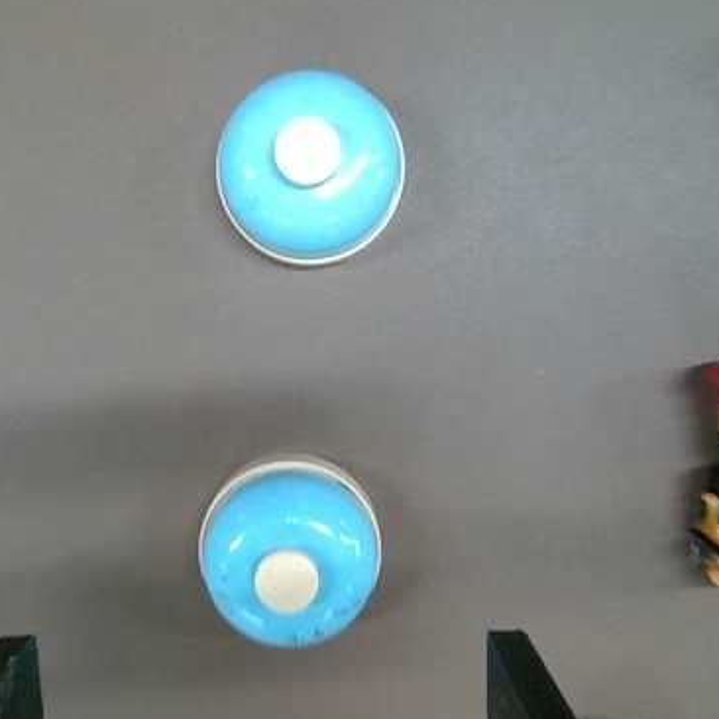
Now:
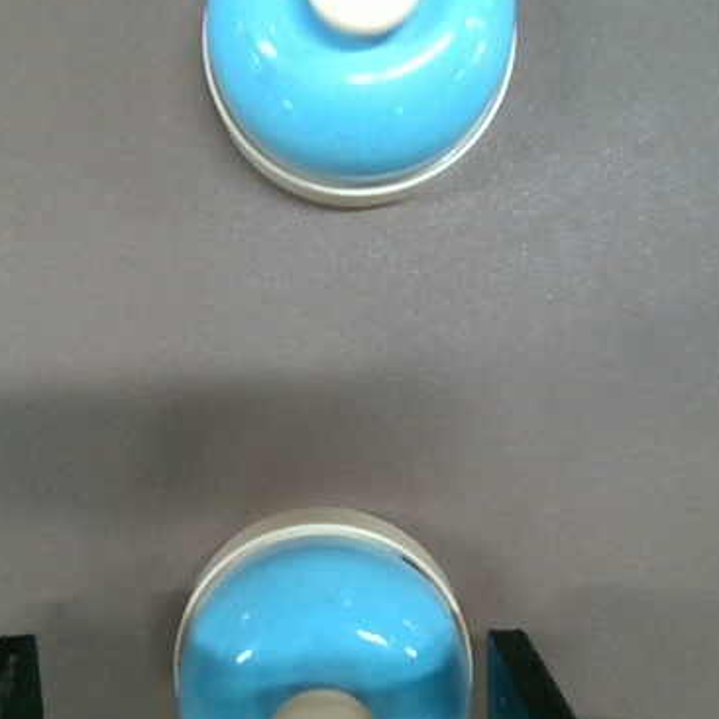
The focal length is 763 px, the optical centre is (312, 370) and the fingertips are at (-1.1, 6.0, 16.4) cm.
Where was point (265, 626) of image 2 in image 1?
[253, 520]
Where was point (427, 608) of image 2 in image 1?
[352, 511]
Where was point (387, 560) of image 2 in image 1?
[329, 484]
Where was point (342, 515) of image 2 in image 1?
[302, 457]
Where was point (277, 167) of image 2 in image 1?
[262, 247]
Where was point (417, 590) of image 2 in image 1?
[346, 501]
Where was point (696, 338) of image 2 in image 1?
[522, 348]
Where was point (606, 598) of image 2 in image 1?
[468, 511]
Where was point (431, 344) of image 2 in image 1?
[358, 352]
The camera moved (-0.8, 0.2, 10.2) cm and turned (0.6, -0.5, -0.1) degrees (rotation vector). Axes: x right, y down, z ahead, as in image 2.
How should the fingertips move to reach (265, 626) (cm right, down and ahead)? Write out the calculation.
Same point in image 1: (253, 520)
Lens distortion: small
Without the rotation = (253, 520) rotated by (-0.6, 0.5, 0.1) degrees = (259, 528)
Disparity in y = 528 - 626 = -98 px
Pixels from centre = 528 - 370 = 158 px
Depth = (focal length · move down - pixels from centre · move ahead) / disparity = (763 · 0.2 - 158 · 10.2) / (-98) = (152.6 - 1611.6) / (-98) = -1459 / (-98) = 14.9 cm
Right of the camera = (x - centre x) · depth / focal length = (265 - 312) · 14.9 / 763 = -0.9 cm
Down from the camera = (y - centre y) · depth / focal length = (626 - 370) · 14.9 / 763 = 5.0 cm
From the fingertips = (right, down, depth) - fingertips = (-0.9, 5.0, 14.9) - (-1.1, 6.0, 16.4) = (0.2, -1.0, -1.5) cm
Between the fingers? maybe
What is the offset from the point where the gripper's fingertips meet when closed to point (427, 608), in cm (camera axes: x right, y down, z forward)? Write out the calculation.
Same point in image 1: (352, 511)
Lens distortion: small
Without the rotation = (352, 511) rotated by (-0.6, 0.5, 0.1) degrees = (359, 519)
Disparity in y = 519 - 608 = -89 px
Pixels from centre = 519 - 370 = 149 px
Depth = (focal length · move down - pixels from centre · move ahead) / disparity = (763 · 0.2 - 149 · 10.2) / (-89) = (152.6 - 1519.8) / (-89) = -1367.2 / (-89) = 15.4 cm
Right of the camera = (x - centre x) · depth / focal length = (427 - 312) · 15.4 / 763 = 2.3 cm
Down from the camera = (y - centre y) · depth / focal length = (608 - 370) · 15.4 / 763 = 4.8 cm
From the fingertips = (right, down, depth) - fingertips = (2.3, 4.8, 15.4) - (-1.1, 6.0, 16.4) = (3.4, -1.2, -1.0) cm
Between the fingers? maybe
